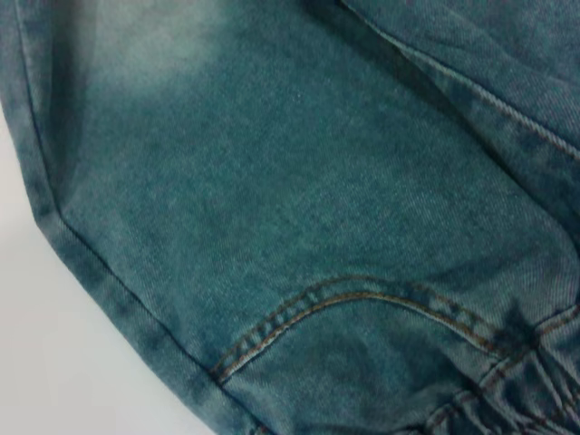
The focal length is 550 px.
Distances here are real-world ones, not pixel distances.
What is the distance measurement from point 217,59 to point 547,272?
0.574 ft

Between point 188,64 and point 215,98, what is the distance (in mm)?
25

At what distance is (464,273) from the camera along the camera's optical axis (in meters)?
0.214

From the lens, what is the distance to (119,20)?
28.8cm

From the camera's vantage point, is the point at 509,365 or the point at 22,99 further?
the point at 22,99

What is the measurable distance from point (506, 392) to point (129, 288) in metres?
0.165

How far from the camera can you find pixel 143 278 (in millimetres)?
250

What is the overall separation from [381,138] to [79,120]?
0.152 meters

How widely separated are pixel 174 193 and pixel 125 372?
8.3cm

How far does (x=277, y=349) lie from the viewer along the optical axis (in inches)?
8.76

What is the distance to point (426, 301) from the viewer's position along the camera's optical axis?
0.215 meters

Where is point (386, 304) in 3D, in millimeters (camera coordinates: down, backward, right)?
(34, -219, 36)

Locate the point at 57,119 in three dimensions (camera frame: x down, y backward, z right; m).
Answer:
(-0.051, -0.281, -0.121)

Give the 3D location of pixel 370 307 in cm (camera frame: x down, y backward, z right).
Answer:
(3.6, -22.0, 2.9)

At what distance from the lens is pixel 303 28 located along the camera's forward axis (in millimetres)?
258

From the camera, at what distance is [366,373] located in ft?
0.702

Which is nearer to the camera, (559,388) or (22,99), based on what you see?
(559,388)

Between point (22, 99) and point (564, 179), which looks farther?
point (22, 99)

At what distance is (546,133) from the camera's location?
0.674 feet

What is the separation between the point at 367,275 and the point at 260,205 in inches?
2.28

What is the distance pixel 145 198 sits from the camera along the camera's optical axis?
0.850 feet
